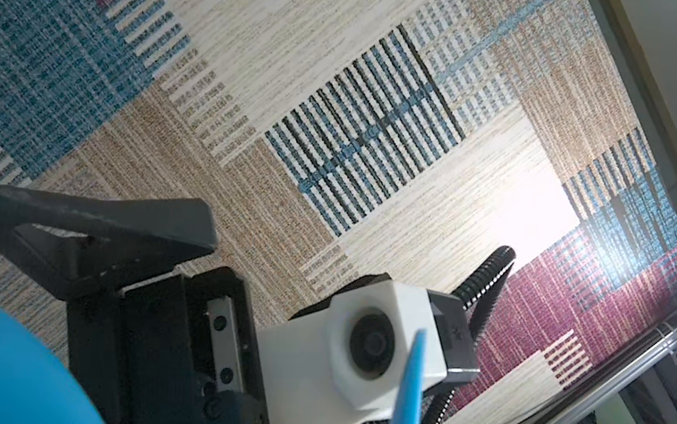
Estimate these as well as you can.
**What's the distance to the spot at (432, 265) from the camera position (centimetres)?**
About 76.9 cm

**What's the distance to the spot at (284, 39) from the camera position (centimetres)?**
About 69.5 cm

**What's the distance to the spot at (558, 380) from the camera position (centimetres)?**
About 84.0 cm

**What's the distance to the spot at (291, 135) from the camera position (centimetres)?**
About 71.7 cm

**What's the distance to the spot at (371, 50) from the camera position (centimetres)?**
About 70.6 cm

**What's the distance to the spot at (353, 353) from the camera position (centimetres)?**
About 18.4 cm

